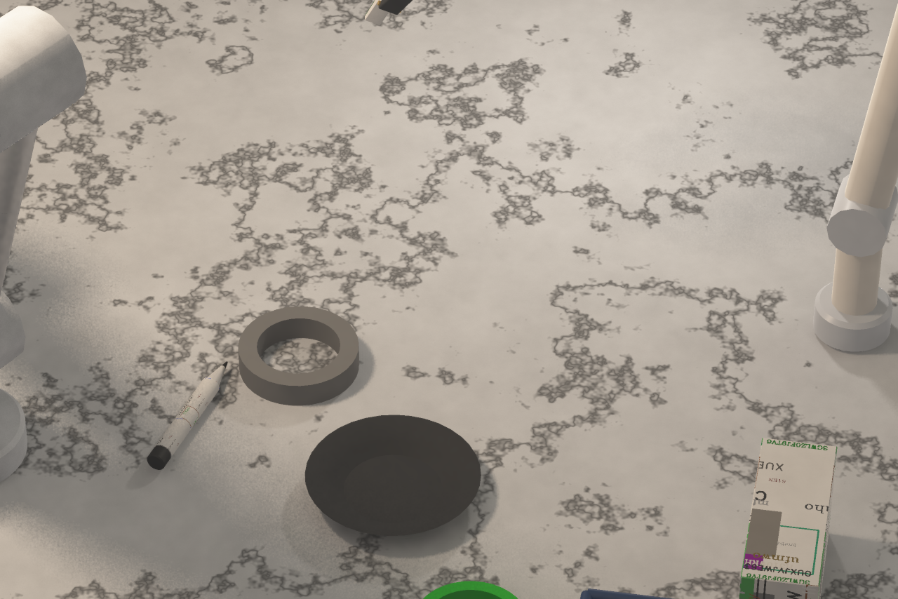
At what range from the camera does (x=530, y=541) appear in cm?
315.7

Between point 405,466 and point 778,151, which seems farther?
point 778,151

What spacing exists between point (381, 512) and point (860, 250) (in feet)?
1.622

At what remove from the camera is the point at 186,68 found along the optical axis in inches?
144.55

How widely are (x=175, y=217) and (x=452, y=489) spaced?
1.534ft

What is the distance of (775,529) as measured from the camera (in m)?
3.020

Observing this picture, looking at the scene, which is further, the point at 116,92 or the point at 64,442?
the point at 116,92

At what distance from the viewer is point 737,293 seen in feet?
11.184

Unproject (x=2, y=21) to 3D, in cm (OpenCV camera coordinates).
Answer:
(-35.4, -22.1, 288.8)

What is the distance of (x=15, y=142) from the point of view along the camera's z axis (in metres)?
2.885

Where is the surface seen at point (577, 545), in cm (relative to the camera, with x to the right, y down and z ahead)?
(11.1, 21.3, 315.4)

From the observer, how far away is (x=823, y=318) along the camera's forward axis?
131.31 inches

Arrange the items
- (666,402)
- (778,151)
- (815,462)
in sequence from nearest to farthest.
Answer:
(815,462) < (666,402) < (778,151)

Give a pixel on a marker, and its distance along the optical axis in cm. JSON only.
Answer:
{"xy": [186, 419], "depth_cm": 325.0}

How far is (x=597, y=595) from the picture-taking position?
9.433 ft

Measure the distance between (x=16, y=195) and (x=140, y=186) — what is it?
1.833 ft

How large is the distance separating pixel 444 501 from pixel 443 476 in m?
0.034

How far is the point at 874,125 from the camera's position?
319.2 centimetres
